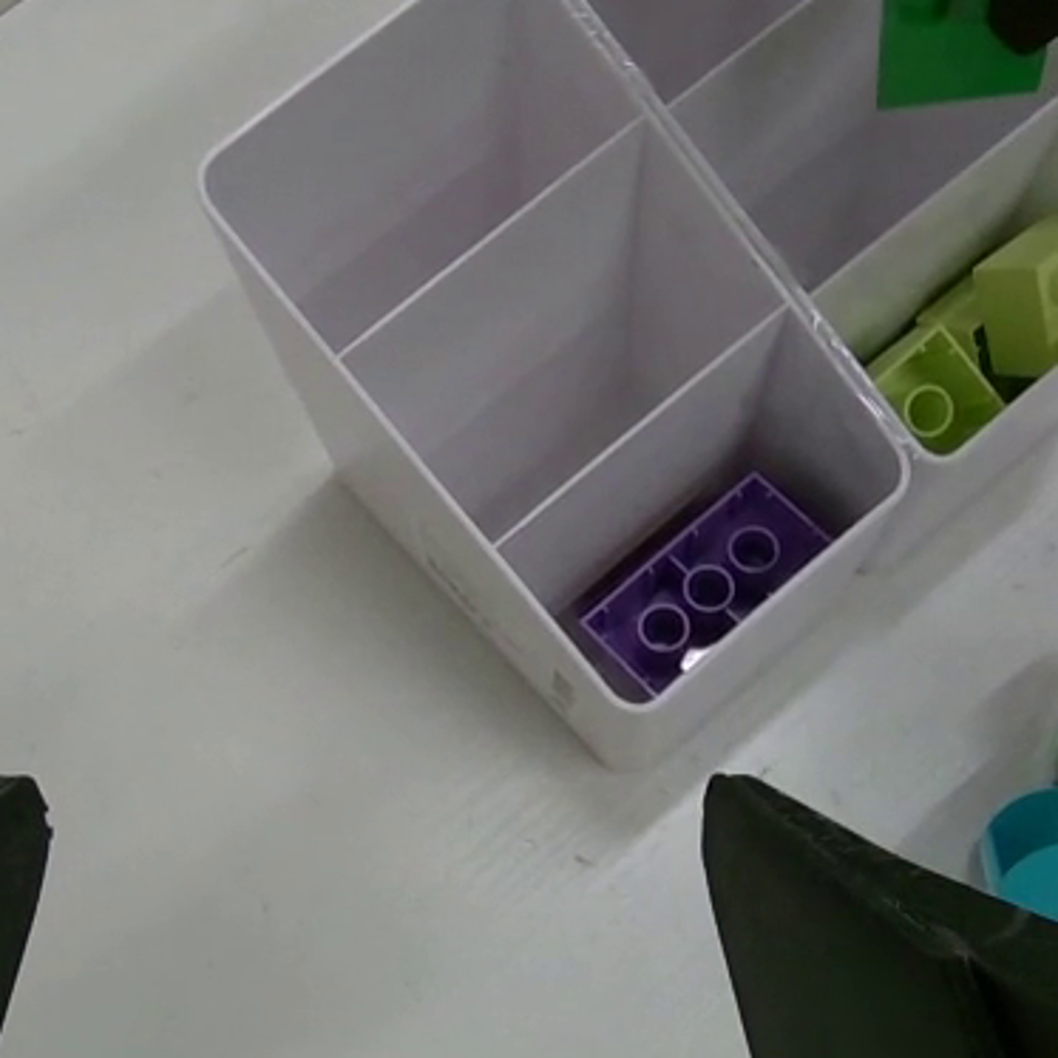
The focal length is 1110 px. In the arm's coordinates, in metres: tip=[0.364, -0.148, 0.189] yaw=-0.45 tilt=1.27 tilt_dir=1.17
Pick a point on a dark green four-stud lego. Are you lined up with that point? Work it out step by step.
Dark green four-stud lego: at (951, 41)
Going straight down, the gripper lands at: (491, 961)
Error right in the picture ≈ 0.110 m
Error up in the picture ≈ 0.154 m
Picture right, in the arm's axes = (cos(yaw), sin(yaw)) = (cos(-0.45), sin(-0.45)) = (0.900, -0.435)
Picture up, in the arm's axes = (-sin(yaw), cos(yaw)) = (0.435, 0.900)
Move = error right × picture right + error up × picture up = 0.110 × (0.900, -0.435) + 0.154 × (0.435, 0.900) = (0.166, 0.091) m
Target = tip + move = (0.364, -0.148) + (0.166, 0.091) = (0.530, -0.057) m
Length of the move = √(0.166² + 0.091²) = 0.189 m
Lined up (within 0.02 m)? 0.189 ≥ 0.02, so no
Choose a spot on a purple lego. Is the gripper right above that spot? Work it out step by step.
Purple lego: at (707, 580)
Going straight down, the gripper lands at: (491, 961)
Error right in the picture ≈ 0.064 m
Error up in the picture ≈ 0.091 m
Picture right, in the arm's axes = (cos(yaw), sin(yaw)) = (cos(-0.45), sin(-0.45)) = (0.900, -0.435)
Picture up, in the arm's axes = (-sin(yaw), cos(yaw)) = (0.435, 0.900)
Move = error right × picture right + error up × picture up = 0.064 × (0.900, -0.435) + 0.091 × (0.435, 0.900) = (0.097, 0.054) m
Target = tip + move = (0.364, -0.148) + (0.097, 0.054) = (0.461, -0.094) m
Length of the move = √(0.097² + 0.054²) = 0.111 m
Lined up (within 0.02 m)? 0.111 ≥ 0.02, so no
